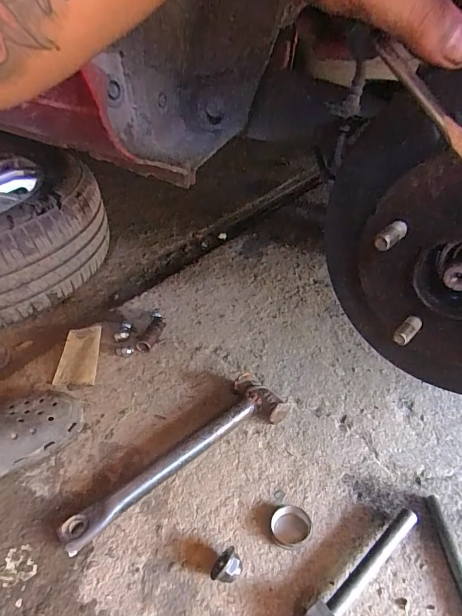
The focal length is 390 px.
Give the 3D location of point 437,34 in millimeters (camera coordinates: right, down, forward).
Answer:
(91, -116, 187)

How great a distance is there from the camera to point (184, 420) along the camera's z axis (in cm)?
59.0

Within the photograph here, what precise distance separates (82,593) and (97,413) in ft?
0.87

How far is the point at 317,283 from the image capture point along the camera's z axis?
86.9 cm

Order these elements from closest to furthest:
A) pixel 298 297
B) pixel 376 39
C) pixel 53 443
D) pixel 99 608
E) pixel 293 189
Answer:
1. pixel 376 39
2. pixel 99 608
3. pixel 53 443
4. pixel 298 297
5. pixel 293 189

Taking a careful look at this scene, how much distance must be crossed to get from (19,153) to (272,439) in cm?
85.2

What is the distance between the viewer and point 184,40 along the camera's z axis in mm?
514

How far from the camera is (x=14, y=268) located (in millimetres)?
713

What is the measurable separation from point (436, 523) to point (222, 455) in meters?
0.29

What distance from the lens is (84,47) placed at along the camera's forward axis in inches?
9.83

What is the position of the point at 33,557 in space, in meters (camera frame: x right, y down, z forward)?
(-0.236, 0.301, 0.433)

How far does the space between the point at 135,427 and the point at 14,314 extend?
343mm

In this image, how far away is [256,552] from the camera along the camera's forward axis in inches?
16.73

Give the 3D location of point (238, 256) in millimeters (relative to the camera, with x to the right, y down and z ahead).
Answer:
(20, -114, 980)

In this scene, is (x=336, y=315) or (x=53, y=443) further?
(x=336, y=315)

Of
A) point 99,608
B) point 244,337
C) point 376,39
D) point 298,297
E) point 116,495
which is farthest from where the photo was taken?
point 298,297

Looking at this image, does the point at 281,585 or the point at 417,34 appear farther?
the point at 281,585

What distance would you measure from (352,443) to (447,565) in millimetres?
188

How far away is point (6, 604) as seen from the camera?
1.292 feet

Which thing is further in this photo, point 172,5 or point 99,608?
point 172,5

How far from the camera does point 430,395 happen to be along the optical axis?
60.0cm

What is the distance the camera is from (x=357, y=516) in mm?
452

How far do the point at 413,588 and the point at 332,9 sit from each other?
513mm
